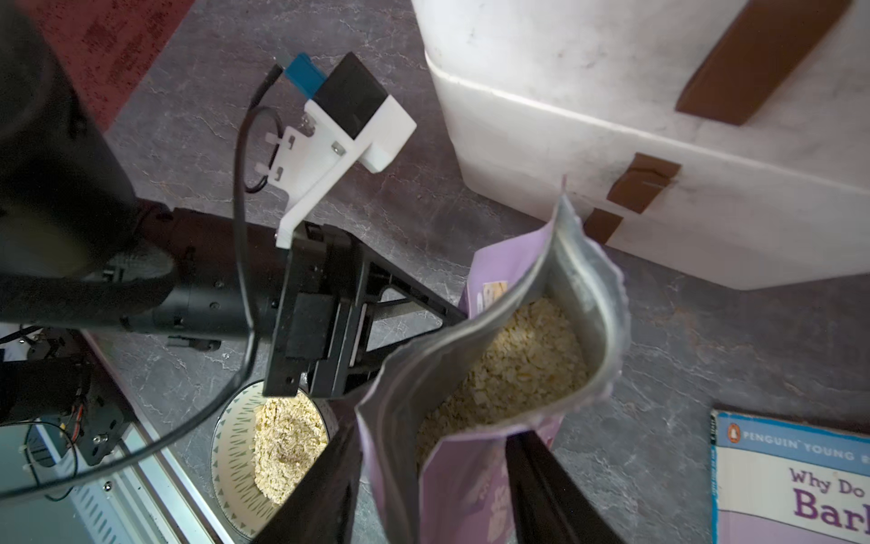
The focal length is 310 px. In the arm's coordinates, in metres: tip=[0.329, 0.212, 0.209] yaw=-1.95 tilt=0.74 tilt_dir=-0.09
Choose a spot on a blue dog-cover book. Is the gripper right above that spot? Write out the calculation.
Blue dog-cover book: pixel (790, 481)
Spot straight below the gripper: (483, 378)
Gap right in the image ≈ 0.212 m
Gap up in the image ≈ -0.057 m
Image right, in the arm's axes = (cos(yaw), sin(yaw)) = (cos(-1.95), sin(-1.95)) = (-0.370, -0.929)
Image up, in the arm's axes = (-sin(yaw), cos(yaw)) = (0.929, -0.370)
Move = gap right × image right + gap up × image up = 0.212 × (-0.370, -0.929) + (-0.057) × (0.929, -0.370) = (-0.131, -0.176) m
New position = tip + move = (0.329, 0.212) + (-0.131, -0.176) = (0.198, 0.036) m
Length of the move = √((-0.131)² + (-0.176)²) = 0.219 m
Lined up (within 0.02 m)? 0.219 ≥ 0.02, so no
